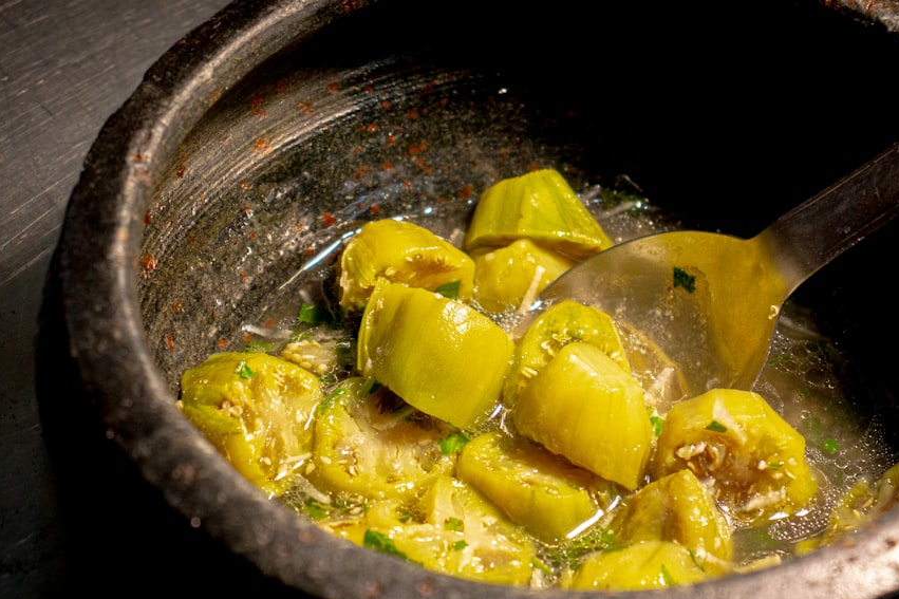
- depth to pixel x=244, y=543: 0.281 metres.
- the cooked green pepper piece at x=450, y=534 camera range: 0.336 metres.
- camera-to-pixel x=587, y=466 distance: 0.351 metres.
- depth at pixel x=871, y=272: 0.409 metres.
